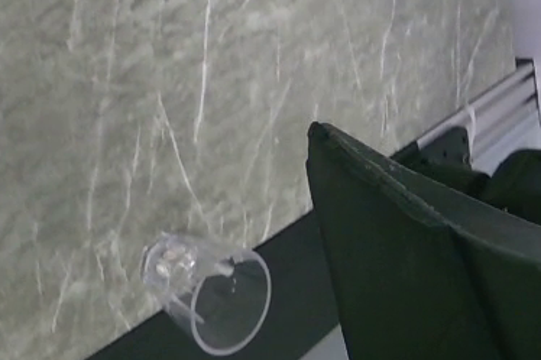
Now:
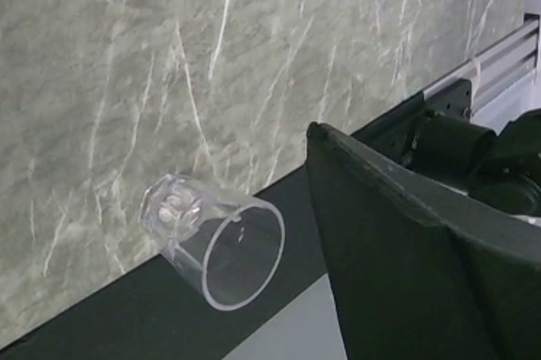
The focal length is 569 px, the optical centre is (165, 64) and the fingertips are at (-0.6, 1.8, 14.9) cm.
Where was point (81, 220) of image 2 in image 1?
[84, 278]
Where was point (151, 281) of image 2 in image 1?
[156, 337]
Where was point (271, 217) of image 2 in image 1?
[258, 267]
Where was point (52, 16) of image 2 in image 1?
[45, 97]
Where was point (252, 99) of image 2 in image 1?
[239, 158]
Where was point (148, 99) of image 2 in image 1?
[138, 164]
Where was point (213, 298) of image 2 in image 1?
[206, 343]
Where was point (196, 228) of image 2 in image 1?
[194, 282]
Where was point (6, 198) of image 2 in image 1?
[14, 260]
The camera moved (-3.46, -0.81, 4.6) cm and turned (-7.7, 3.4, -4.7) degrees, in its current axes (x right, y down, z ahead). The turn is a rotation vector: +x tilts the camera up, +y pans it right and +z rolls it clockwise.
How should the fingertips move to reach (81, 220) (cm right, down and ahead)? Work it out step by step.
Same point in image 1: (84, 278)
Lens distortion: small
Without the rotation = (84, 278) rotated by (7.7, -3.4, 4.7) degrees = (39, 188)
Shift in x = 39 - 81 = -42 px
Pixels from centre = 39 - 165 = -126 px
Depth = (focal length · move right - pixels from centre · move ahead) / shift = (569 · (-3.46) - (-126) · 4.6) / (-42) = (-1968.74 - (-579.6)) / (-42) = -1389.14 / (-42) = 33.1 cm
Right of the camera = (x - centre x) · depth / focal length = (81 - 165) · 33.1 / 569 = -4.9 cm
Down from the camera = (y - centre y) · depth / focal length = (220 - 64) · 33.1 / 569 = 9.1 cm
Offset = (right, down, depth) - fingertips = (-4.9, 9.1, 33.1) - (-0.6, 1.8, 14.9) = (-4.3, 7.3, 18.2) cm
Between the fingers? no
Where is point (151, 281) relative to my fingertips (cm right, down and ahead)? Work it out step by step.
Same point in image 1: (156, 337)
Lens distortion: small
Without the rotation = (156, 337) rotated by (7.7, -3.4, 4.7) degrees = (105, 246)
Shift in x = 105 - 151 = -46 px
Pixels from centre = 105 - 165 = -60 px
Depth = (focal length · move right - pixels from centre · move ahead) / shift = (569 · (-3.46) - (-60) · 4.6) / (-46) = (-1968.74 - (-276)) / (-46) = -1692.74 / (-46) = 36.8 cm
Right of the camera = (x - centre x) · depth / focal length = (151 - 165) · 36.8 / 569 = -0.9 cm
Down from the camera = (y - centre y) · depth / focal length = (281 - 64) · 36.8 / 569 = 14.0 cm
Offset = (right, down, depth) - fingertips = (-0.9, 14.0, 36.8) - (-0.6, 1.8, 14.9) = (-0.3, 12.2, 21.9) cm
Between the fingers? no
